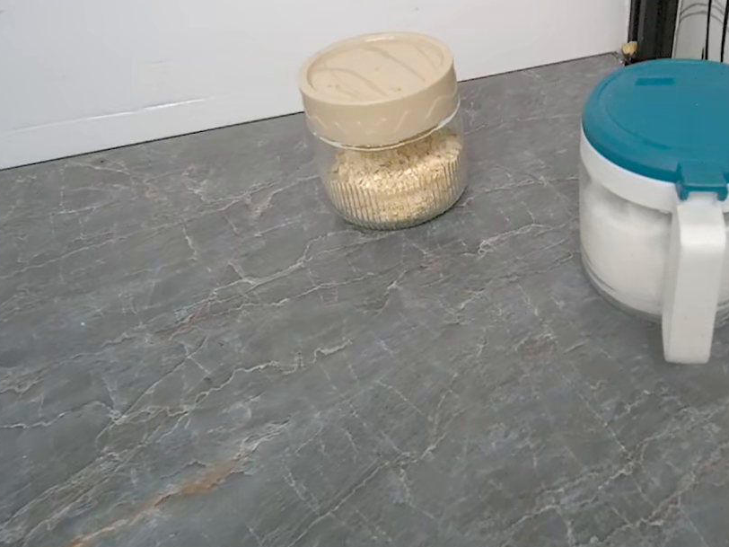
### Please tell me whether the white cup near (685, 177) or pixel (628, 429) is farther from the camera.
Pixel (628, 429).

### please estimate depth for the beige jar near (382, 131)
Approx. 28.8 cm.

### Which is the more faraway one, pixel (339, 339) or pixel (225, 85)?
Pixel (225, 85).

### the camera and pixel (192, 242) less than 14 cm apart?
Nope.

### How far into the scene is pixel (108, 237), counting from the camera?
Approx. 38.0 cm.

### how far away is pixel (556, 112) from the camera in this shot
Approx. 38.8 cm.

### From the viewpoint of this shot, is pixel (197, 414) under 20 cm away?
Nope.

